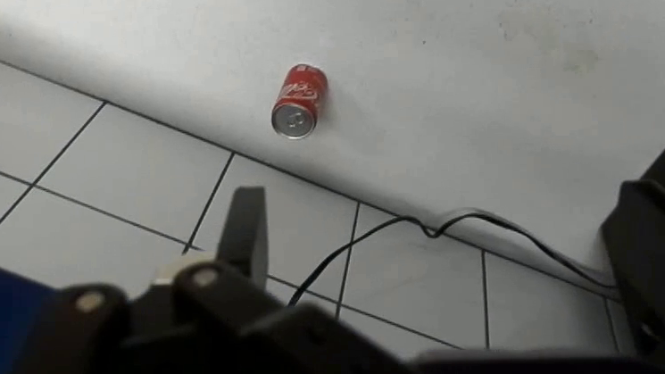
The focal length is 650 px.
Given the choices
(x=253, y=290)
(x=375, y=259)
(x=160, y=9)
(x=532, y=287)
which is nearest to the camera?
(x=253, y=290)

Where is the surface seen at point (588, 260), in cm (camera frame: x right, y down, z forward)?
(38.0, 10.7, 98.7)

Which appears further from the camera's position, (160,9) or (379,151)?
(379,151)

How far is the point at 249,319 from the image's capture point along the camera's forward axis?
101 millimetres

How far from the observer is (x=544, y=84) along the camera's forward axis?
2.715ft

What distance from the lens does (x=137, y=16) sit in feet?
2.81

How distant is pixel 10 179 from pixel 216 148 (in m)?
0.28

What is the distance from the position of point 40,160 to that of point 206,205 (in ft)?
0.71

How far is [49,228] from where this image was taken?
75.6cm

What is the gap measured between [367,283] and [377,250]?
66 millimetres

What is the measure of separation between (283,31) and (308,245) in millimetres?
287

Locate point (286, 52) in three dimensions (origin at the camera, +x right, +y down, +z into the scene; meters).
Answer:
(-0.062, -0.179, 0.854)

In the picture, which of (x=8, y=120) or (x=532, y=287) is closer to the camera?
(x=8, y=120)

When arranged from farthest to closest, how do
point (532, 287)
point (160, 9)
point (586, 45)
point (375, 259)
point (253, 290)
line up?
point (532, 287) > point (375, 259) > point (160, 9) > point (586, 45) > point (253, 290)

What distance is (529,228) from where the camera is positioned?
38.09 inches

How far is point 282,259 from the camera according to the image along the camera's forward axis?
84.9 centimetres

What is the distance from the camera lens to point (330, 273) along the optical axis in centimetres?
85.6

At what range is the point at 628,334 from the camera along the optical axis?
975 mm

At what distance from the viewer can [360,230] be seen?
0.94 meters

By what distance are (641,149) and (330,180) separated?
1.394 ft

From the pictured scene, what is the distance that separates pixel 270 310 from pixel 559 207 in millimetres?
900

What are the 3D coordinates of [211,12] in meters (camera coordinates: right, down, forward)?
(-0.158, -0.228, 0.836)

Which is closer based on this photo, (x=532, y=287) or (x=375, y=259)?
(x=375, y=259)
